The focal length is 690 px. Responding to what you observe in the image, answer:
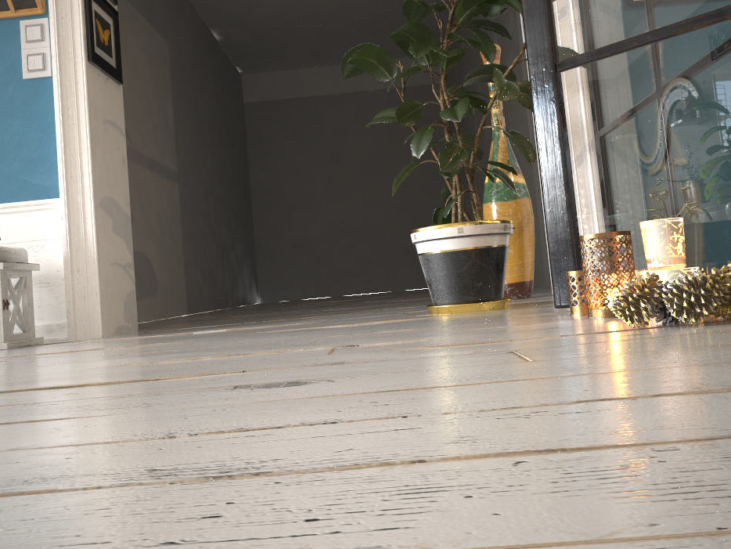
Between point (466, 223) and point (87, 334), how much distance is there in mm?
1644

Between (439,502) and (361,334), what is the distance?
1.34 meters

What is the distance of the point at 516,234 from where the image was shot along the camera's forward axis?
2921mm

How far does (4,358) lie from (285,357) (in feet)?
3.92

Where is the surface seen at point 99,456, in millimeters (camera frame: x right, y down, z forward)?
(-223, 151, 584)

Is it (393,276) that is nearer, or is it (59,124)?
(59,124)

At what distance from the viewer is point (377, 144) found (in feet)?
29.1

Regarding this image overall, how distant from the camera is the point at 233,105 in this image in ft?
27.1

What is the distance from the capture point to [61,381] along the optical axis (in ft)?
3.90

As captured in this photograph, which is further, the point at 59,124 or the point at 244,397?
the point at 59,124

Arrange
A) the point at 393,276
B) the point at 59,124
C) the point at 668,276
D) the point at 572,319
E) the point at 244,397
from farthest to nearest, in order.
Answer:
the point at 393,276
the point at 59,124
the point at 572,319
the point at 668,276
the point at 244,397

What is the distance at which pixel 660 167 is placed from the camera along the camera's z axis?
1679 mm

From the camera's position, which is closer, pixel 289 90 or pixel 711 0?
pixel 711 0

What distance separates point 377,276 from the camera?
29.1ft

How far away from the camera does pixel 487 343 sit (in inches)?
49.6

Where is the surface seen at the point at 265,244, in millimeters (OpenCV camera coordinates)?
(-1289, -386, 8907)

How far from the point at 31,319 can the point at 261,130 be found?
255 inches

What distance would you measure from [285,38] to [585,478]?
795cm

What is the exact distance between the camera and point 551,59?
186cm

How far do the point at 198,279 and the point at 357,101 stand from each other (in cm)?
390

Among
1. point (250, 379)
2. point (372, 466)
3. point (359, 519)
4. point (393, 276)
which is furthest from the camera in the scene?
point (393, 276)

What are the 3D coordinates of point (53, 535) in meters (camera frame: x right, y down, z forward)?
(-0.17, 0.14, 0.39)

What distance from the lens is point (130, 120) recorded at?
182 inches
